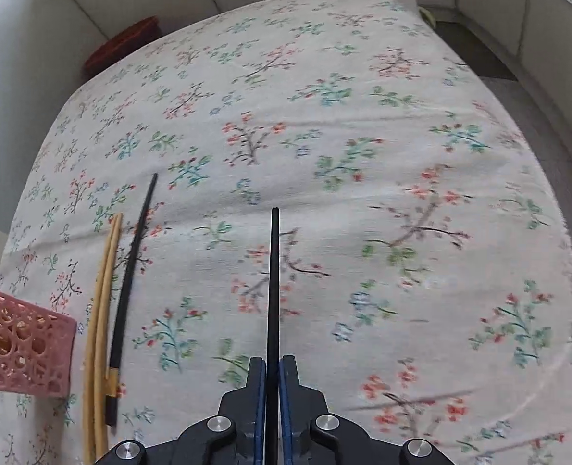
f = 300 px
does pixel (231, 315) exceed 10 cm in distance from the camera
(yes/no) yes
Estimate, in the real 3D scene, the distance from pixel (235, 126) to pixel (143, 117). Straight line: 13.1 cm.
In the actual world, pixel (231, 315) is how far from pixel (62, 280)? About 18.7 cm.
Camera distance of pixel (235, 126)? The camera is 22.9 cm from pixel (235, 126).
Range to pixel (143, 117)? It's about 28.2 cm away.
